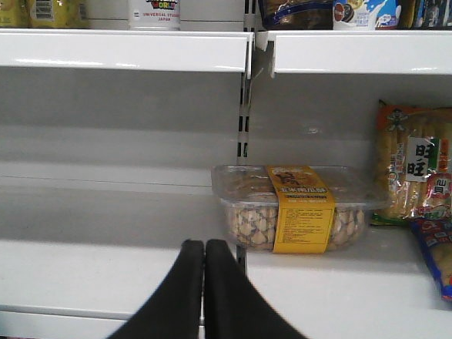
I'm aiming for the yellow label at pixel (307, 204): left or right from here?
Right.
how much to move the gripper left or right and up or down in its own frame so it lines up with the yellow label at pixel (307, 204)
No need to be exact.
14 cm to the right, 15 cm down.
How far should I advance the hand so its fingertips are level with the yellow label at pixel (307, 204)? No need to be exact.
Around 35 cm.
